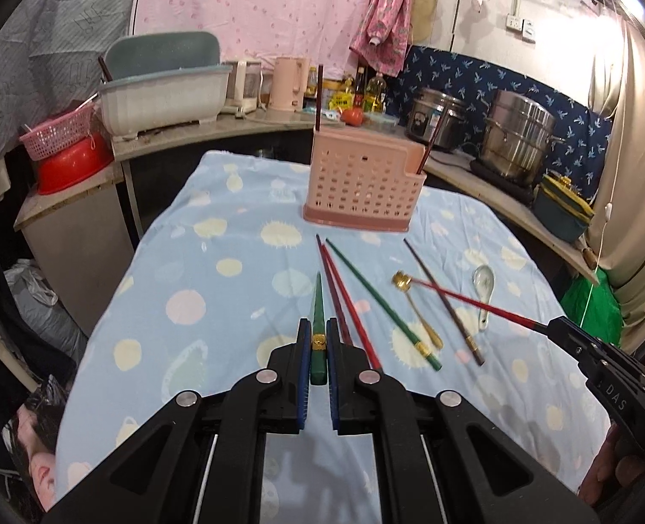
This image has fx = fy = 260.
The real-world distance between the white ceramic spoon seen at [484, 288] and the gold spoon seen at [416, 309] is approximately 0.142 meters.
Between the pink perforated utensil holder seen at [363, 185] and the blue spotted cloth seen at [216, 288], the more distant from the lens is the pink perforated utensil holder.
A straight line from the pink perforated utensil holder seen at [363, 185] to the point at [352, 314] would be 0.201 meters long.
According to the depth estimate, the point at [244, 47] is 0.763 meters from the camera.
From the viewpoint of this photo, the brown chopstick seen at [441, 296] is 0.330 meters away.
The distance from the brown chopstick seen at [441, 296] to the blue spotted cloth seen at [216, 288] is 0.289 meters.
